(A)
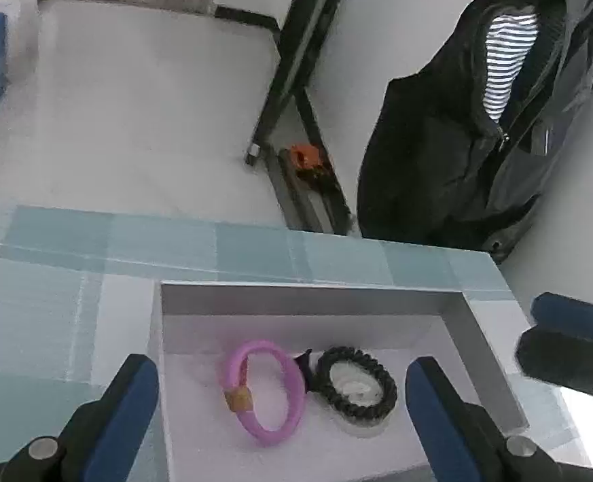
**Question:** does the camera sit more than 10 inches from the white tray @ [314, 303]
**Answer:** No.

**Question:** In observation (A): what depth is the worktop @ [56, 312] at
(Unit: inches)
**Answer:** About 8.1 inches.

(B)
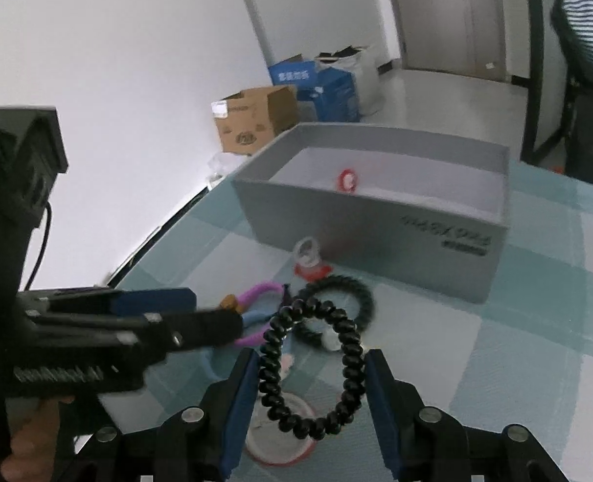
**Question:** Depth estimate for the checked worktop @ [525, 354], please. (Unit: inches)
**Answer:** About 4.8 inches.

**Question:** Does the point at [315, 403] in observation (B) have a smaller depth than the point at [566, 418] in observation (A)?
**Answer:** Yes.

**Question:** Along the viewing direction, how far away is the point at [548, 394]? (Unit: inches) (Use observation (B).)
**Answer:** About 4.0 inches.

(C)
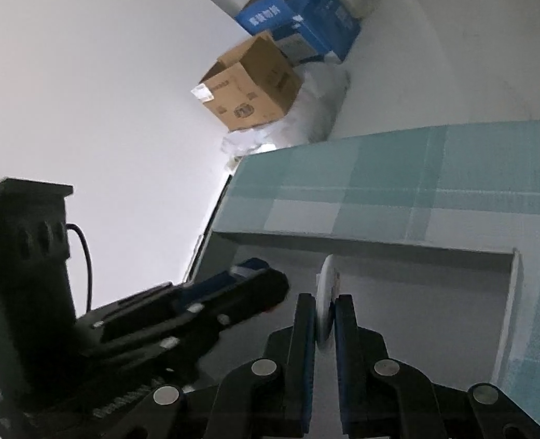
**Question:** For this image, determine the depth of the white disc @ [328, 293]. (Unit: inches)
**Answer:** About 4.4 inches.

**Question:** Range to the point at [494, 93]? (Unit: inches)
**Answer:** About 22.7 inches.

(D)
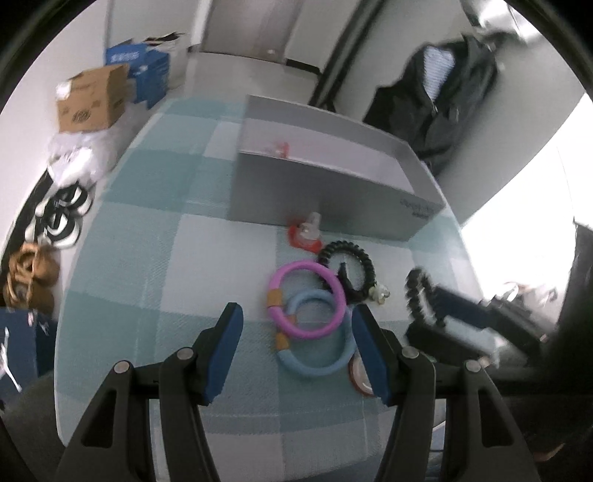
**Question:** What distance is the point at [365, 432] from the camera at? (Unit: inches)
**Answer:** About 4.3 inches.

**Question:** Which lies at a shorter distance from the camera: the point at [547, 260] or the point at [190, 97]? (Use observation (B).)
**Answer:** The point at [547, 260].

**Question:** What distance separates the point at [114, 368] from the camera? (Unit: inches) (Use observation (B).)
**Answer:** About 3.1 inches.

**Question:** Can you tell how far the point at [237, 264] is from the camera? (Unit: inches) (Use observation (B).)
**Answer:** About 9.4 inches.

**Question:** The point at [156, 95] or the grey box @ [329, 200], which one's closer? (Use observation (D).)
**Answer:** The grey box @ [329, 200].

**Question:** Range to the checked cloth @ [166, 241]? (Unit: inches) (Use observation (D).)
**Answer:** About 5.5 inches.

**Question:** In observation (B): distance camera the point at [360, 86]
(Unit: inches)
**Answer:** About 51.0 inches.

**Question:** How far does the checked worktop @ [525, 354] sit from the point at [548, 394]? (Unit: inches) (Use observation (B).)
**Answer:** About 1.1 inches.

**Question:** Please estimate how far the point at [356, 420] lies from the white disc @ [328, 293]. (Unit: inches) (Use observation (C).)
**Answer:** About 2.2 inches.

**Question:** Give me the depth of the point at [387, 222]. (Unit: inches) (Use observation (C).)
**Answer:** About 7.4 inches.

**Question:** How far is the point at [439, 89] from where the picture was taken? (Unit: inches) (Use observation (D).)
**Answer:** About 12.8 inches.

